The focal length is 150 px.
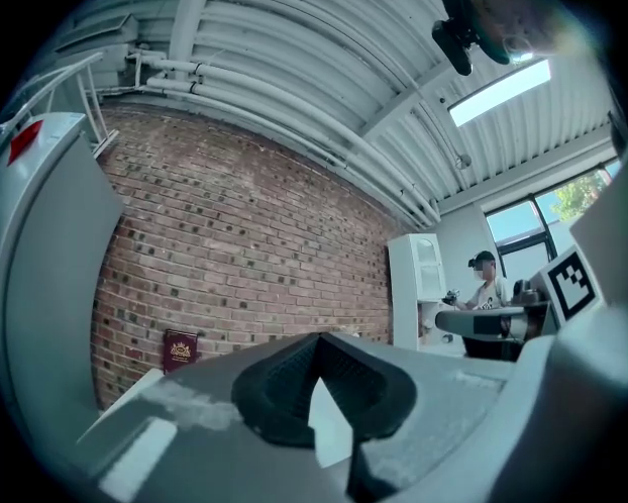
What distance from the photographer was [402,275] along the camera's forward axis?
1.311 meters

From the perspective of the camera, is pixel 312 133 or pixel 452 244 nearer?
pixel 312 133

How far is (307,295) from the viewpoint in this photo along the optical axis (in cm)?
96.3

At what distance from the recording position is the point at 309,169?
1327 millimetres

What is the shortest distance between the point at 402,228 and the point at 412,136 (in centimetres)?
121.2

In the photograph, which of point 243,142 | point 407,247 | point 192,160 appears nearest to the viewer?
point 192,160

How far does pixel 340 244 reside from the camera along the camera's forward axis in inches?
49.18

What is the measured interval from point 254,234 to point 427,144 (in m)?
2.075

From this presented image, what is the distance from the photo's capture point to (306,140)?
1164 millimetres

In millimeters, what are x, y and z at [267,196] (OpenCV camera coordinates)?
(-329, -388, 1012)

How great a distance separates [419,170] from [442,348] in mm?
2131

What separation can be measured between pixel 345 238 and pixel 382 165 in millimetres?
837

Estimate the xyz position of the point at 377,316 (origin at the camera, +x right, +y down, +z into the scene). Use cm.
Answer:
(56.7, 58.5, 124.5)

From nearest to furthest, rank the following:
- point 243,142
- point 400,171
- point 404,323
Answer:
point 243,142, point 404,323, point 400,171

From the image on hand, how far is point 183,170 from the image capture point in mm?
733

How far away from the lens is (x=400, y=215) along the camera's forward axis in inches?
83.29

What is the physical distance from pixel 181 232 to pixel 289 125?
1115 millimetres

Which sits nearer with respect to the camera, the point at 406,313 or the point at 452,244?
the point at 406,313

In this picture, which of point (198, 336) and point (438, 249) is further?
point (438, 249)

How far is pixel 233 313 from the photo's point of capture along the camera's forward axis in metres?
0.709

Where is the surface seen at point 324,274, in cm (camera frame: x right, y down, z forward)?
(7.6, 16.4, 108.0)

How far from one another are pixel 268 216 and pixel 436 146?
2.058 m

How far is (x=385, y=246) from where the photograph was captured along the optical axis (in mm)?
1613
